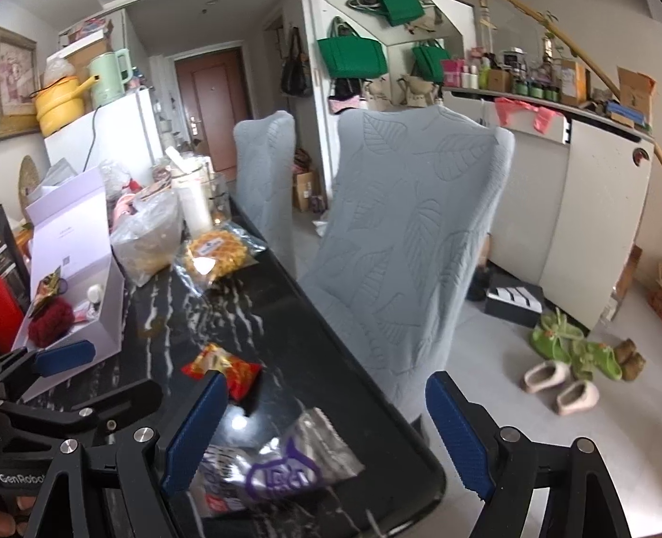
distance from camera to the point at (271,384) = 25.9 cm
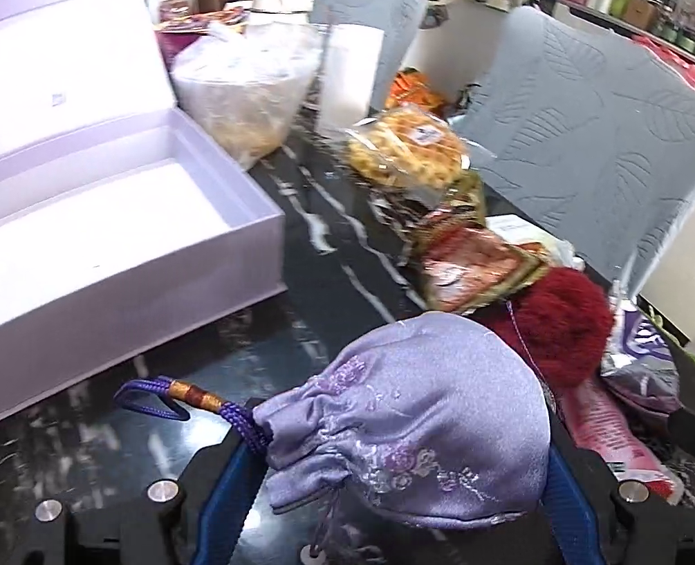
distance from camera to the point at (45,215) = 30.0 cm
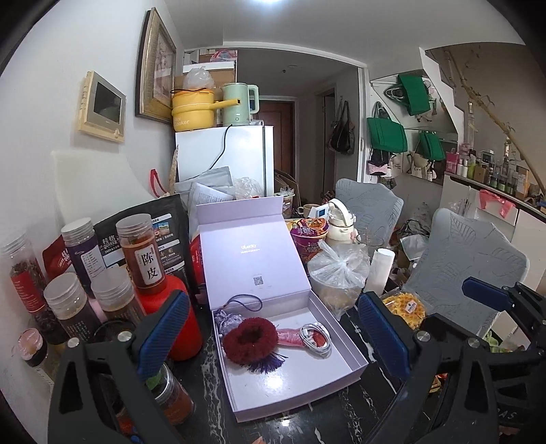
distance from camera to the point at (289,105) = 350.7 cm
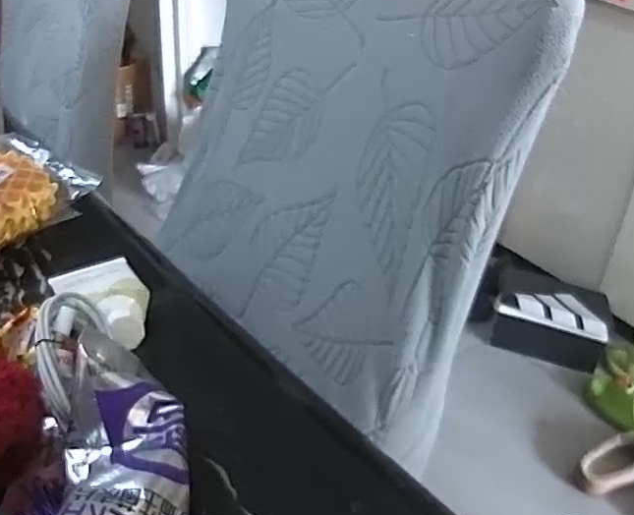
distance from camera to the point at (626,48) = 122.7 cm
